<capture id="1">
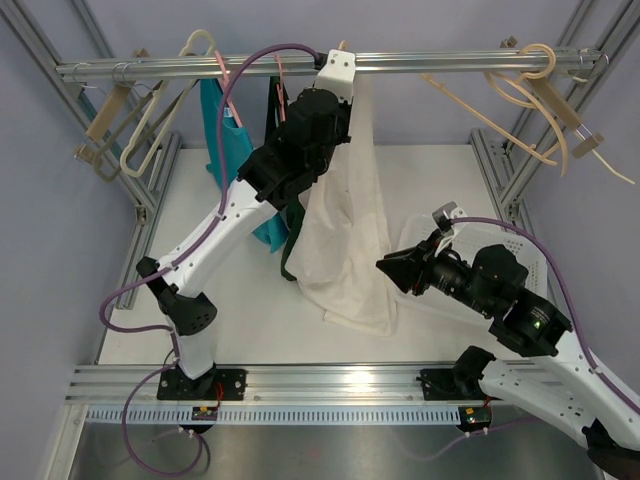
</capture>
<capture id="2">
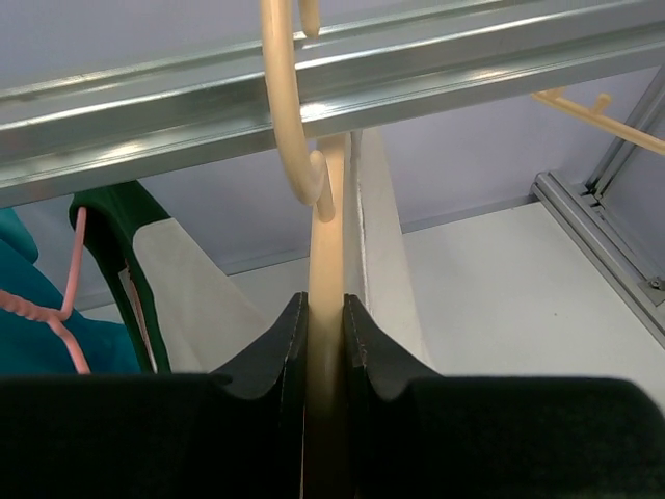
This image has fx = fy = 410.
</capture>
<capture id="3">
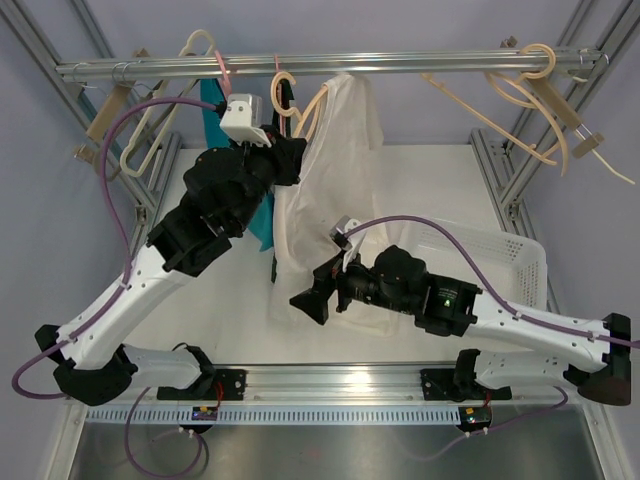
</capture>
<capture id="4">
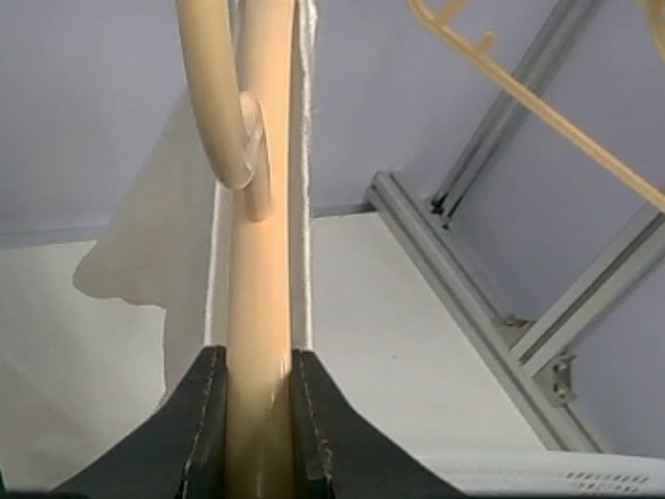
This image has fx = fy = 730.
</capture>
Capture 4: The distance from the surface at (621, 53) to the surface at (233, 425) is 80.3 cm.
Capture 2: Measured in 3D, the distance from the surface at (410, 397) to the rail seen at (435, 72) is 13.2 cm.
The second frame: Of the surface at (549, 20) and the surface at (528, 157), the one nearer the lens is the surface at (549, 20).
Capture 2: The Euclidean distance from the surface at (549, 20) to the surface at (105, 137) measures 15.5 cm.
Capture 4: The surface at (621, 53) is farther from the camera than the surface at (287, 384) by 68.7 cm.
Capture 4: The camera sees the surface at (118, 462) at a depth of 8.6 cm.
